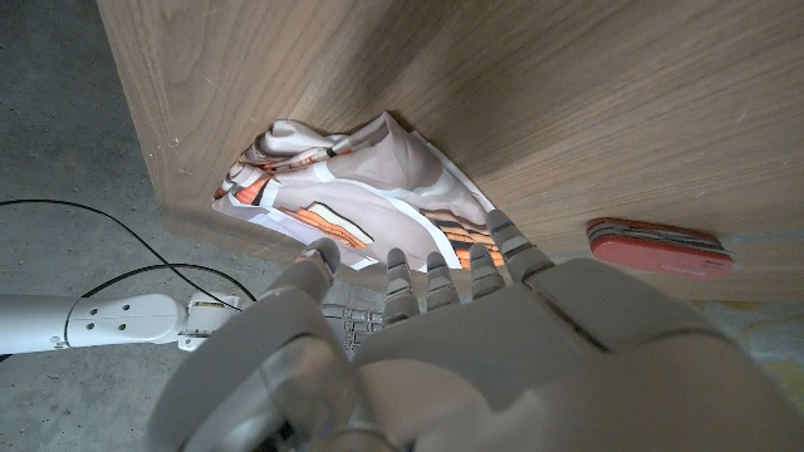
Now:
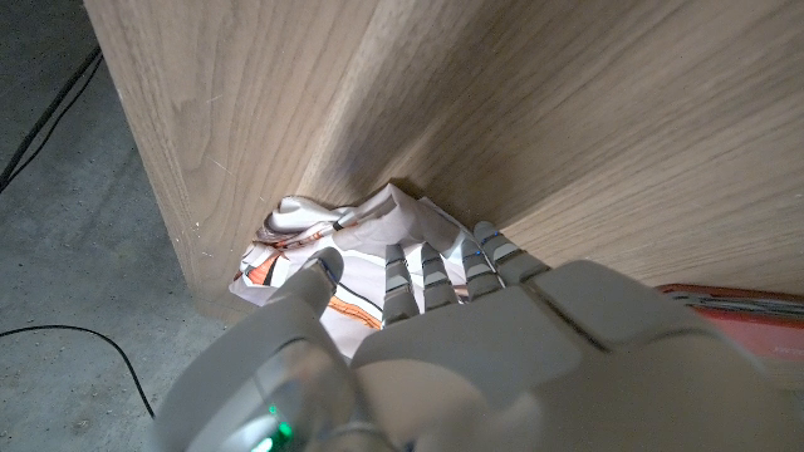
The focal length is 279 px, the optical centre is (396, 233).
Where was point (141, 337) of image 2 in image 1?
[108, 253]
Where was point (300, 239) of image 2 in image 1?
[292, 162]
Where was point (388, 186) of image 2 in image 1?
[383, 116]
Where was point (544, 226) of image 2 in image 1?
[514, 165]
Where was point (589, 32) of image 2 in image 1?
[575, 1]
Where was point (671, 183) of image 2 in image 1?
[617, 136]
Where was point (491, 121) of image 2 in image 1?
[484, 68]
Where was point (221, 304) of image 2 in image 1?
[195, 222]
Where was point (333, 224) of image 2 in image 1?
[327, 150]
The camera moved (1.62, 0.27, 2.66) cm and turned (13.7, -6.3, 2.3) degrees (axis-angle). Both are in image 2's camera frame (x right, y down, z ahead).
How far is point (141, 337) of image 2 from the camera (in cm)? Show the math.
In image 1: (108, 253)
Lens distortion: small, but non-square pixels can throw off triangulation
Estimated depth ≈ 76.3 cm
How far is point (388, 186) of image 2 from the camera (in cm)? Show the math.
In image 1: (383, 116)
Lens distortion: small, but non-square pixels can throw off triangulation
Estimated depth ≈ 16.9 cm
